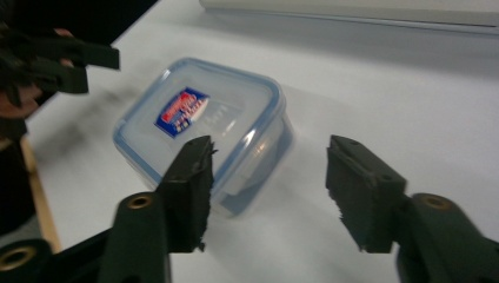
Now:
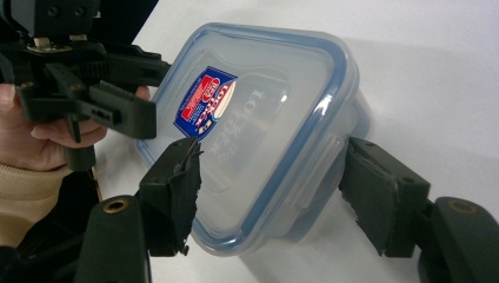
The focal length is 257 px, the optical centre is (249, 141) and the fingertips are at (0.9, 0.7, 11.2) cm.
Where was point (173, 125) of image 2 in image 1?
[154, 125]
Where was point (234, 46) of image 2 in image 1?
[207, 76]
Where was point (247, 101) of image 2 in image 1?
[216, 112]
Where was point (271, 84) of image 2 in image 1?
[232, 103]
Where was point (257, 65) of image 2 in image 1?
[222, 89]
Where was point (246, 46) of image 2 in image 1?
[216, 77]
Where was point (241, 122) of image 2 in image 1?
[211, 124]
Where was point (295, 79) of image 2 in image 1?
[248, 102]
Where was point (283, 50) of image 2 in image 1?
[240, 81]
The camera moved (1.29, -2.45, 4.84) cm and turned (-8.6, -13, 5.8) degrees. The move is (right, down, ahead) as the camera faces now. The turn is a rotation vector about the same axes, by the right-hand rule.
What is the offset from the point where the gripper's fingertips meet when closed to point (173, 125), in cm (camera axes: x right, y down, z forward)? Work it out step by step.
Match in image 1: (154, 125)
Lens distortion: small
Corrected for the turn = (154, 125) rotated by (8.6, 13, -5.8) degrees = (212, 94)
Parallax in x = 212 - 173 = 39 px
Pixels from centre = 212 - 249 = -37 px
Depth = (focal length * move right - pixels from centre * move ahead) / parallax = (257 * 1.29 - (-37) * 4.84) / 39 = (331.53 - (-179.08)) / 39 = 510.61 / 39 = 13.1 cm
Right of the camera = (x - centre x) * depth / focal length = (173 - 249) * 13.1 / 257 = -3.9 cm
Down from the camera = (y - centre y) * depth / focal length = (125 - 141) * 13.1 / 257 = -0.8 cm
From the fingertips = (right, down, depth) - fingertips = (-3.9, -0.8, 13.1) - (0.9, 0.7, 11.2) = (-4.8, -1.5, 1.9) cm
Between the fingers? no
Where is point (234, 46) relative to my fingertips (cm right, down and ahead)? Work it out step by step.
Match in image 1: (207, 76)
Lens distortion: small
Corrected for the turn = (207, 76) rotated by (8.6, 13, -5.8) degrees = (257, 36)
Parallax in x = 257 - 234 = 23 px
Pixels from centre = 257 - 249 = 8 px
Depth = (focal length * move right - pixels from centre * move ahead) / parallax = (257 * 1.29 - 8 * 4.84) / 23 = (331.53 - 38.72) / 23 = 292.81 / 23 = 12.7 cm
Right of the camera = (x - centre x) * depth / focal length = (234 - 249) * 12.7 / 257 = -0.7 cm
Down from the camera = (y - centre y) * depth / focal length = (46 - 141) * 12.7 / 257 = -4.7 cm
From the fingertips = (right, down, depth) - fingertips = (-0.7, -4.7, 12.7) - (0.9, 0.7, 11.2) = (-1.6, -5.4, 1.5) cm
Between the fingers? no
